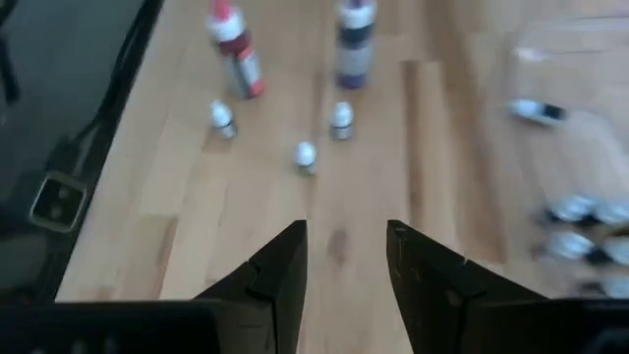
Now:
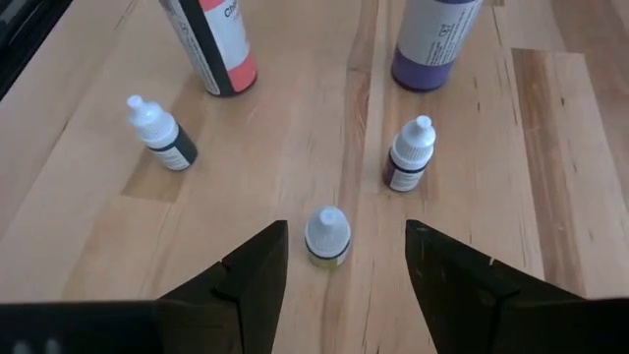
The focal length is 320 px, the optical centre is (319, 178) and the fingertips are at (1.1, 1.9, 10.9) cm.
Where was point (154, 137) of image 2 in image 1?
[220, 121]
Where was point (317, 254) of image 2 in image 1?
[300, 164]
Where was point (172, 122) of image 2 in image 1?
[228, 114]
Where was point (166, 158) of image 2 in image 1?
[223, 132]
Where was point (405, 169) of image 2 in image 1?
[339, 127]
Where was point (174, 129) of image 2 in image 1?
[229, 117]
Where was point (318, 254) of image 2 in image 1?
[300, 163]
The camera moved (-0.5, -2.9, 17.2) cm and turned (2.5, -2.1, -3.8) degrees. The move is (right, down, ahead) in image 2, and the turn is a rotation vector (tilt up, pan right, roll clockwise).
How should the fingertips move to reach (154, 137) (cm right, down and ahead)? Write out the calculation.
In image 1: (220, 121)
Lens distortion: small
With the camera's turn undone = (220, 121) rotated by (-2.5, 2.1, 3.8) degrees = (237, 130)
Shift in x = 237 - 154 = 83 px
Pixels from centre = 237 - 319 = -82 px
Depth = (focal length * move right - pixels from centre * move ahead) / shift = (320 * (-0.5) - (-82) * 17.2) / 83 = (-160 - (-1410.4)) / 83 = 1250.4 / 83 = 15.1 cm
Right of the camera = (x - centre x) * depth / focal length = (154 - 319) * 15.1 / 320 = -7.8 cm
Down from the camera = (y - centre y) * depth / focal length = (137 - 178) * 15.1 / 320 = -1.9 cm
From the fingertips = (right, down, depth) - fingertips = (-7.8, -1.9, 15.1) - (1.1, 1.9, 10.9) = (-8.9, -3.8, 4.2) cm
Between the fingers? no
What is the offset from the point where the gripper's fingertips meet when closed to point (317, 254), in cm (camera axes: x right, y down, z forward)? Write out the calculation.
In image 1: (300, 164)
Lens distortion: small
With the camera's turn undone = (300, 164) rotated by (-2.5, 2.1, 3.8) degrees = (312, 177)
Shift in y = 177 - 254 = -77 px
Pixels from centre = 177 - 178 = -1 px
Depth = (focal length * move down - pixels from centre * move ahead) / shift = (320 * (-2.9) - (-1) * 17.2) / (-77) = (-928 - (-17.2)) / (-77) = -910.8 / (-77) = 11.8 cm
Right of the camera = (x - centre x) * depth / focal length = (317 - 319) * 11.8 / 320 = -0.1 cm
Down from the camera = (y - centre y) * depth / focal length = (254 - 178) * 11.8 / 320 = 2.8 cm
From the fingertips = (right, down, depth) - fingertips = (-0.1, 2.8, 11.8) - (1.1, 1.9, 10.9) = (-1.2, 0.9, 0.9) cm
Between the fingers? maybe
